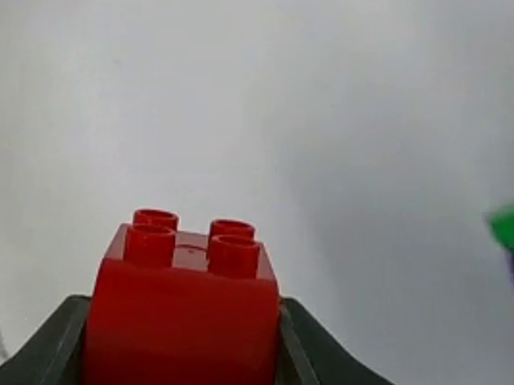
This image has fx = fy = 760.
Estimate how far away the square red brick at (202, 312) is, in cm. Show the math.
Real span ≈ 3.2 cm
Endpoints: (92, 298), (277, 323)
Span in the image = √((277 - 92)² + (323 - 298)²) = 187 px
Depth = focal length × real span / span in the image = 760 × 3.2 / 187 = 13.0 cm
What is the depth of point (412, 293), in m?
0.310
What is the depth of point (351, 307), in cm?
32.4
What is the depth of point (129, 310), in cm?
12.9
